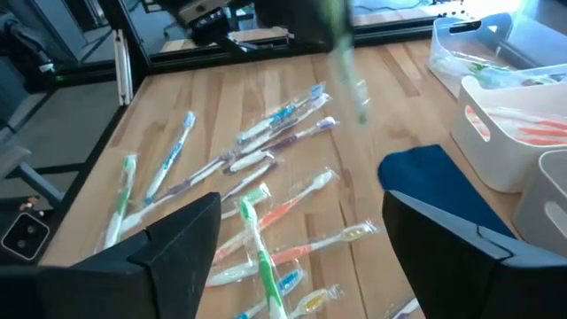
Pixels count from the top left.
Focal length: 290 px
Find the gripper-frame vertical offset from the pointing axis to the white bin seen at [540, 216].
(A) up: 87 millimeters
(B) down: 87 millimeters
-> B
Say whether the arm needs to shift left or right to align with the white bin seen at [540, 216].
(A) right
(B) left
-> A
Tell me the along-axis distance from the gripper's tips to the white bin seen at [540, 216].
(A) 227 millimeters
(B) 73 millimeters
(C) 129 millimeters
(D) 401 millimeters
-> C
